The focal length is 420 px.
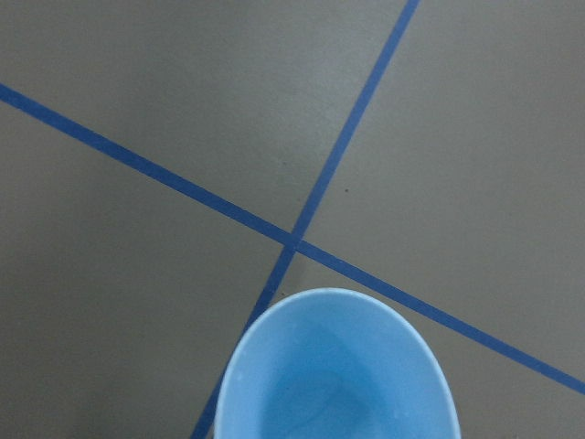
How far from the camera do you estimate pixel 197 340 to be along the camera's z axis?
0.959 ft

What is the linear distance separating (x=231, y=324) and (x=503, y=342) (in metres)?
0.225

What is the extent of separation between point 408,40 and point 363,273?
202mm

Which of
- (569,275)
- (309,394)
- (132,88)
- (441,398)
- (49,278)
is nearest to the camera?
(441,398)

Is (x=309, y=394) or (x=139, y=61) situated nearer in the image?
(x=309, y=394)

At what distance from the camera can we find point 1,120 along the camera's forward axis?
0.278 metres

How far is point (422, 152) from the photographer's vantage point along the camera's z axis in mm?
351

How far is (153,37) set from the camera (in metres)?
0.306

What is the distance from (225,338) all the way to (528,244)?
26.9cm

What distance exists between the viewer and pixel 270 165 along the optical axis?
319 mm

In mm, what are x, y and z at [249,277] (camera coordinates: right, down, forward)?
(-31, 43, 306)

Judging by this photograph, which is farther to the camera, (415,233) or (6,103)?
(415,233)

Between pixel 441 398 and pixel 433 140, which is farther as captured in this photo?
pixel 433 140

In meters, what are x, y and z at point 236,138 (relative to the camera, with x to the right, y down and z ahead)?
(-0.042, -0.059, 0.315)

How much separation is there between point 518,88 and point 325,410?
1.080 ft

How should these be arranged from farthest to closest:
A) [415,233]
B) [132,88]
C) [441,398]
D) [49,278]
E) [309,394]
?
[415,233], [132,88], [49,278], [309,394], [441,398]

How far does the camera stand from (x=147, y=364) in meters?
0.283

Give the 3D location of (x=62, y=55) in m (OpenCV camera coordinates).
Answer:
(-0.159, -0.112, 0.290)

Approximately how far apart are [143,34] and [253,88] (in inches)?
3.41

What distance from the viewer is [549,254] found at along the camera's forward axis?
1.213 ft

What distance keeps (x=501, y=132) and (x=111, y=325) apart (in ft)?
1.150

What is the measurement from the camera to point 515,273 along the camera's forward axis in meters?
0.359

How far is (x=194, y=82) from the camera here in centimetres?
31.1
